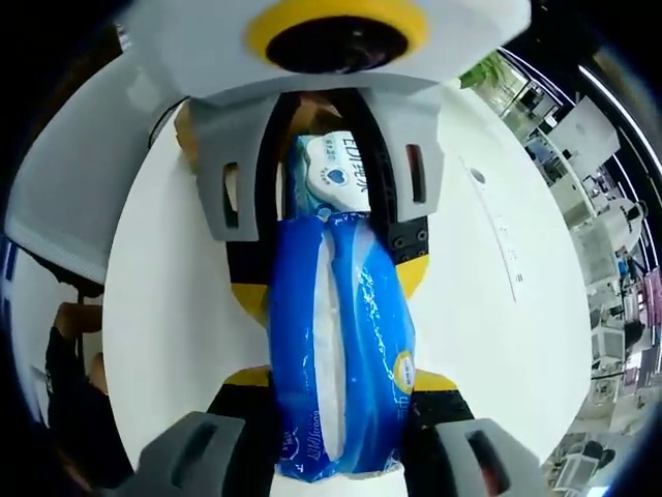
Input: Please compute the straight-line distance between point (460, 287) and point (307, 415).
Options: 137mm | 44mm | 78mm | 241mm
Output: 241mm
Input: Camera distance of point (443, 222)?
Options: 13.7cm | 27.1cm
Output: 27.1cm
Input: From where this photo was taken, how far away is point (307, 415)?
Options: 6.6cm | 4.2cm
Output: 6.6cm
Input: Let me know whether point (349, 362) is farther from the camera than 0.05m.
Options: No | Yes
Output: Yes
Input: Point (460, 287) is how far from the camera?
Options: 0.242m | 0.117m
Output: 0.242m
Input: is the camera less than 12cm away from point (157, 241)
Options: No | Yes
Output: No
